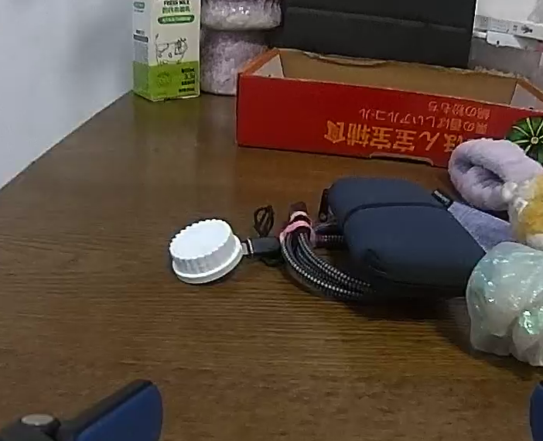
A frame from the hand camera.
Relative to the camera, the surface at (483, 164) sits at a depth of 17in.
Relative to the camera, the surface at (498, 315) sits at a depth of 10in.
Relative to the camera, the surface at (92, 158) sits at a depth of 20in.
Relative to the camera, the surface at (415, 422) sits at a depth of 9in.
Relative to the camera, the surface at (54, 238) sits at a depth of 14in.
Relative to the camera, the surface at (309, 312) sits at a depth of 12in.
